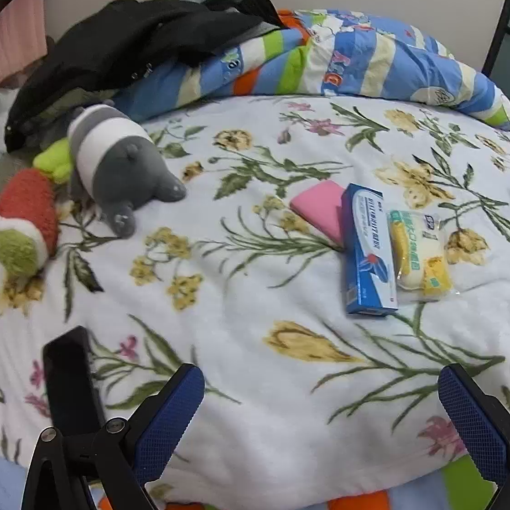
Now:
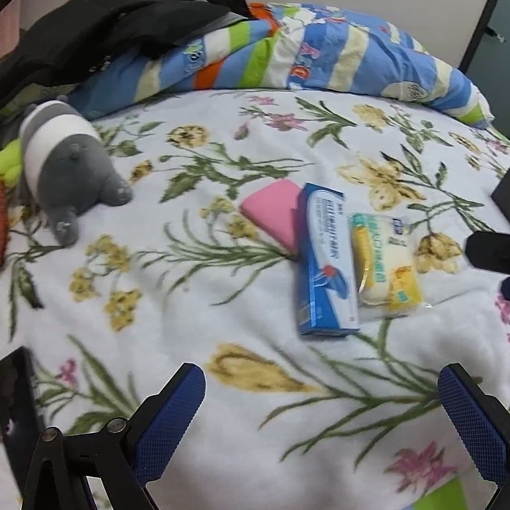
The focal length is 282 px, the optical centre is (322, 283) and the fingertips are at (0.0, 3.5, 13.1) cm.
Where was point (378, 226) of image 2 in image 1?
[413, 222]
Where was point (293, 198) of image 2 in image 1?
[337, 197]
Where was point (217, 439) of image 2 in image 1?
[273, 403]
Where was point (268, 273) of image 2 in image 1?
[318, 261]
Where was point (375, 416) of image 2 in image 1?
[411, 385]
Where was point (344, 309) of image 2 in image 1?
[385, 291]
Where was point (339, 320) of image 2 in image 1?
[381, 300]
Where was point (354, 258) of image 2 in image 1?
[393, 249]
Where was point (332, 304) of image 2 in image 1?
[376, 286]
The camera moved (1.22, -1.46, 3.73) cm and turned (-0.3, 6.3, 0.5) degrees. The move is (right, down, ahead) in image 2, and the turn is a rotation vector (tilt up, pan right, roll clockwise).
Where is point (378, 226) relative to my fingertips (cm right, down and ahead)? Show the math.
In image 1: (413, 222)
Lens distortion: small
Corrected for the turn = (413, 222) rotated by (0.3, -6.3, -0.5) degrees = (379, 222)
Parallax in y = 222 − 226 = -4 px, too small to triangulate
Depth by eye ≈ 27.2 cm
Right of the camera ≈ 5.5 cm
Down from the camera ≈ -5.7 cm
From the fingertips = (right, down, depth) − fingertips = (5.5, -5.7, 27.2) − (0.0, 3.5, 13.1) = (5.5, -9.2, 14.1) cm
Between the fingers? no
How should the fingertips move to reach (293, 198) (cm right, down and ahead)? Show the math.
In image 1: (337, 197)
Lens distortion: too large to triangulate
Depth by eye ≈ 29.5 cm
Right of the camera ≈ -3.2 cm
Down from the camera ≈ -9.3 cm
From the fingertips = (right, down, depth) − fingertips = (-3.2, -9.3, 29.5) − (0.0, 3.5, 13.1) = (-3.2, -12.8, 16.4) cm
Between the fingers? no
